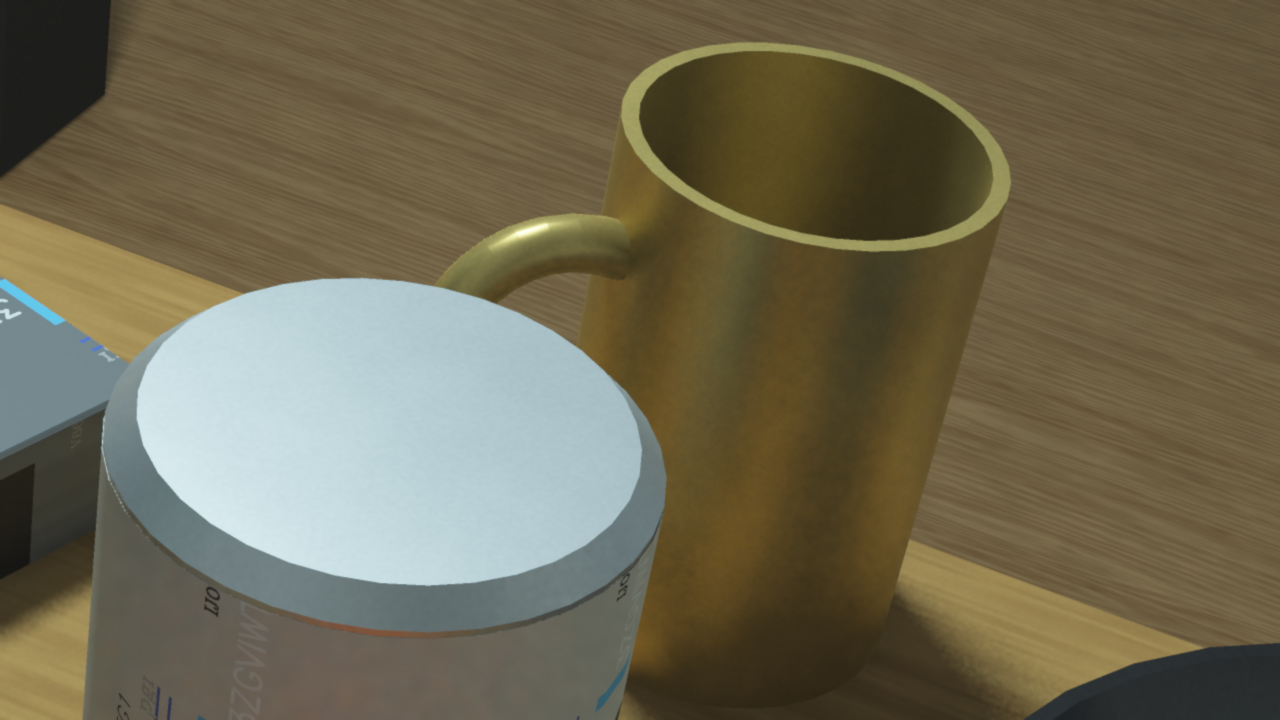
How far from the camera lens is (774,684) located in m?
0.49

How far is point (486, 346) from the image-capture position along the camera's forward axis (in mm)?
373

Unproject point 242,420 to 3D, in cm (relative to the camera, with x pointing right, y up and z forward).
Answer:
(-5.1, -0.8, 35.0)

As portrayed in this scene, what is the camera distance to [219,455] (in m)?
0.34

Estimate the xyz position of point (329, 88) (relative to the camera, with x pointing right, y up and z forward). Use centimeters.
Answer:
(-26.4, 23.1, 231.7)

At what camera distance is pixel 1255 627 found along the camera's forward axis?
1.92 meters

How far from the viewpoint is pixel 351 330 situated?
371 mm

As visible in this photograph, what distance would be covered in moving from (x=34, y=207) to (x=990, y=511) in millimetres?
763

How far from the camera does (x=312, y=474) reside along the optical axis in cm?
34.4

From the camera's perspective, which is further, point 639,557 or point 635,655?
point 635,655

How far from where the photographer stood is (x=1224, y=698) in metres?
0.47

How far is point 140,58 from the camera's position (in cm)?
230.4

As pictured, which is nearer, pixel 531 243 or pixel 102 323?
pixel 531 243

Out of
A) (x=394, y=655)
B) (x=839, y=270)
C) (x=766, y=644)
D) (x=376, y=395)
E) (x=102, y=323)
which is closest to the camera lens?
(x=394, y=655)

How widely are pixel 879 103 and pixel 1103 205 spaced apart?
1.93 metres

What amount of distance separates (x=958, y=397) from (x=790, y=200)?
1.61 meters

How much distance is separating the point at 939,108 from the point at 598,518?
0.16 m
